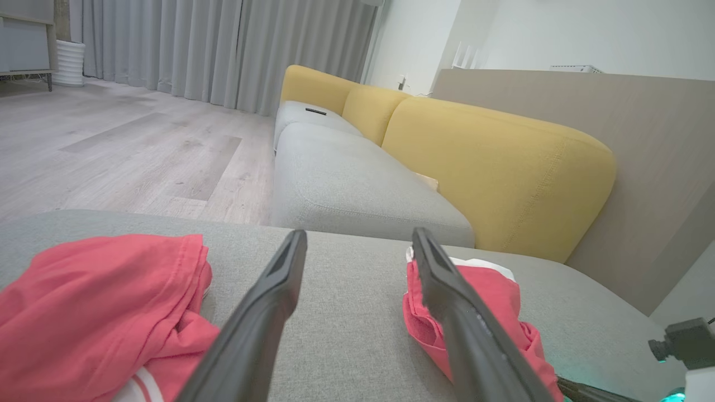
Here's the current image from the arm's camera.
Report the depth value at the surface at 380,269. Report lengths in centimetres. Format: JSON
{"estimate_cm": 38.2}
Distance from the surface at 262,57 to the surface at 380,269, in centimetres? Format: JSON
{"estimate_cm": 360.8}
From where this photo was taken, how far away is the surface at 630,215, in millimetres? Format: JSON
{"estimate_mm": 748}
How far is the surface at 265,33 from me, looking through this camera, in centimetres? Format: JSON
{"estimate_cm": 309.3}
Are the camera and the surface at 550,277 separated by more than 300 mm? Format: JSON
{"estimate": true}
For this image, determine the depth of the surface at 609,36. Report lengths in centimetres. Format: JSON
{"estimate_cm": 109.1}
